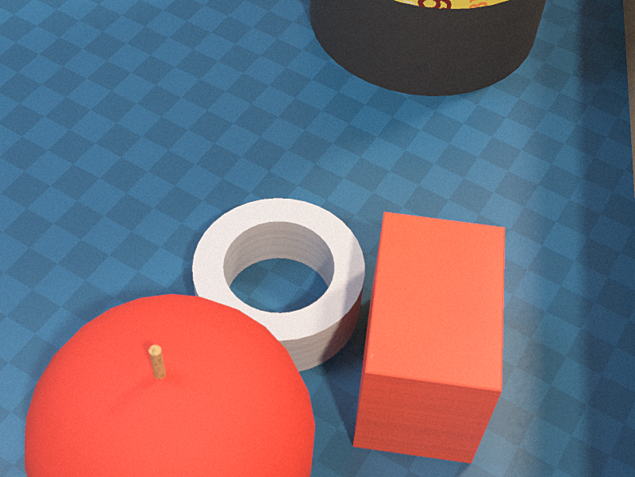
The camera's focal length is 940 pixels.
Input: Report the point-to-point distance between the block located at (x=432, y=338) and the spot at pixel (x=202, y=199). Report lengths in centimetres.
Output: about 10.9 cm
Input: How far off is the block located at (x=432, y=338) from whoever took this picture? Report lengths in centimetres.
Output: about 22.9 cm
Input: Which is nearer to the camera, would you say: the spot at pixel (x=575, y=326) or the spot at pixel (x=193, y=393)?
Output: the spot at pixel (x=193, y=393)
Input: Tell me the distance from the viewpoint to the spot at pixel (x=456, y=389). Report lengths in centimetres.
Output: about 22.4 cm
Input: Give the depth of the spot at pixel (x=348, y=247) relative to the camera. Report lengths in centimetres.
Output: about 27.4 cm
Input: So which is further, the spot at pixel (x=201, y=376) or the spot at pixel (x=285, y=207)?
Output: the spot at pixel (x=285, y=207)
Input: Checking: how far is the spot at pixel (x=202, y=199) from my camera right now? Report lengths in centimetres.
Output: about 30.7 cm
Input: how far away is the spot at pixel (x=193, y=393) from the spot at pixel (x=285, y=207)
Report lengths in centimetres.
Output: about 9.6 cm
